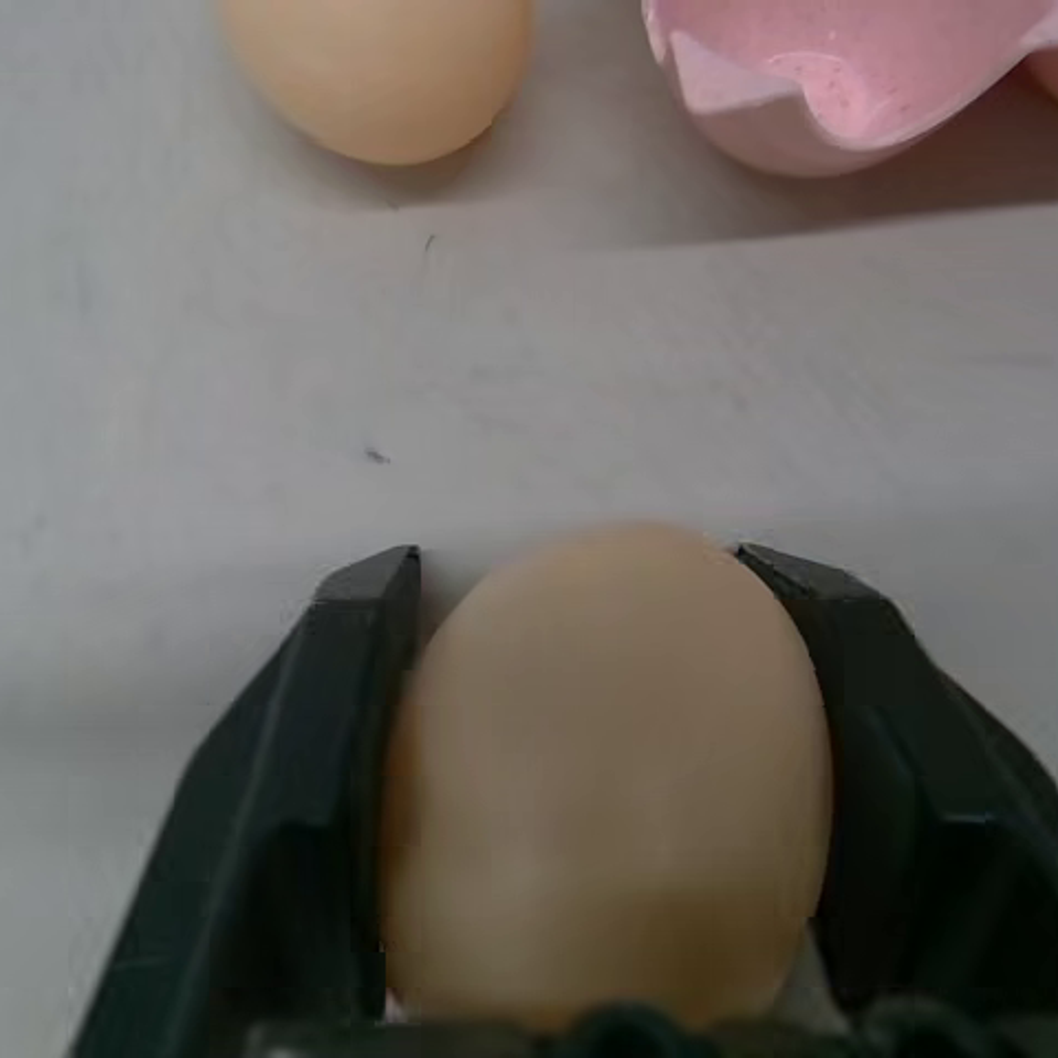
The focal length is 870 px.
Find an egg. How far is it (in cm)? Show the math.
Pixel: (391, 82)
Endpoints: (254, 82), (519, 82)
Apparent span = 519 - 254 = 265 px
Real span: about 3.3 cm
Distance = focal length * real span / apparent span = 870 * 3.3 / 265 = 10.8 cm
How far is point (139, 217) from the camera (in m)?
0.119
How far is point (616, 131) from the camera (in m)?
0.118
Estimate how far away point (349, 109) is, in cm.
10.4
